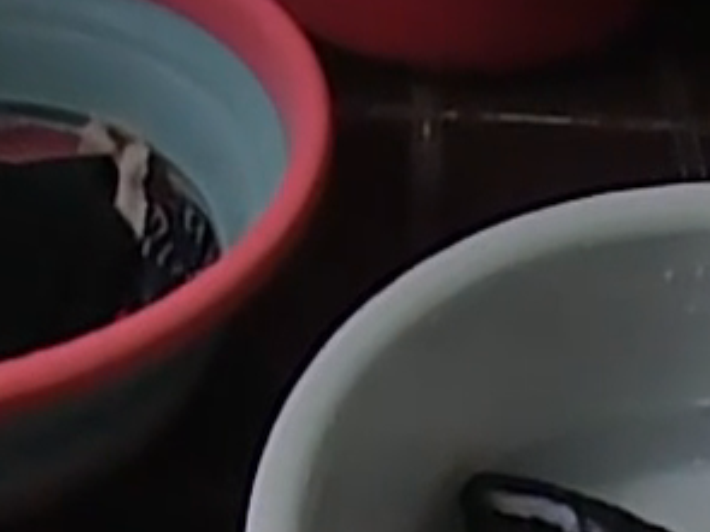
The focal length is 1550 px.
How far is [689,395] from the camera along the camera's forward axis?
0.657 meters

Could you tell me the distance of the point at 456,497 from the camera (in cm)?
60.8

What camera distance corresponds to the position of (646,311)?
24.82 inches

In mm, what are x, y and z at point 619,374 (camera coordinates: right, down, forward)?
(111, 45, 643)

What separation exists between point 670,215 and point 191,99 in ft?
0.884

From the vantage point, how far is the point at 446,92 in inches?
35.64

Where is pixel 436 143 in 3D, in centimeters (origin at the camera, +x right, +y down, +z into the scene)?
(4.7, -6.9, 88.6)

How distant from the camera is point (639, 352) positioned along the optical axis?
64.0 centimetres

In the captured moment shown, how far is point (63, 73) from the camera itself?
815mm

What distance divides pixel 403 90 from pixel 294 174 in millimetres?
290

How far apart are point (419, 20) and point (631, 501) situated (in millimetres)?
717

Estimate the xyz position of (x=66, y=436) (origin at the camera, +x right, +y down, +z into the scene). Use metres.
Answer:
(-0.118, 0.071, 0.641)

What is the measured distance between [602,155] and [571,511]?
1.115 ft

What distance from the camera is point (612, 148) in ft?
2.971

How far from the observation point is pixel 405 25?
1.316 meters

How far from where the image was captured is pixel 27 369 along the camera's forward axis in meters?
0.536
